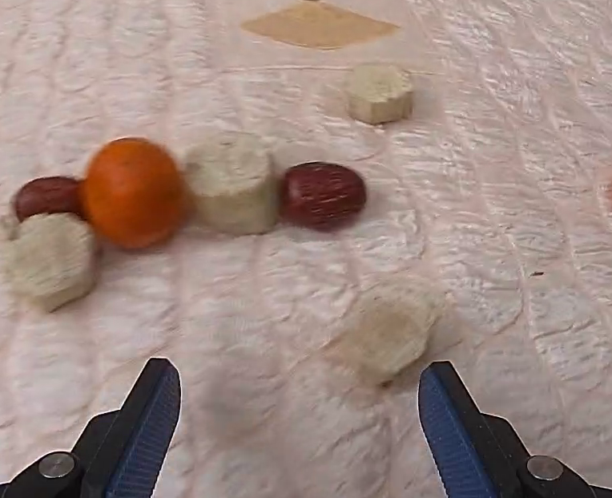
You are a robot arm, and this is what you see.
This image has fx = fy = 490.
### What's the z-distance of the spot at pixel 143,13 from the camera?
approx. 22.3cm

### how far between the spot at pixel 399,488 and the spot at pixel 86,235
approx. 11.6cm

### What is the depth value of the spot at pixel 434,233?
approx. 16.6cm

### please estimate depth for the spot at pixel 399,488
approx. 12.2cm

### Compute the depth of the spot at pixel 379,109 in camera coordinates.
approx. 18.0cm

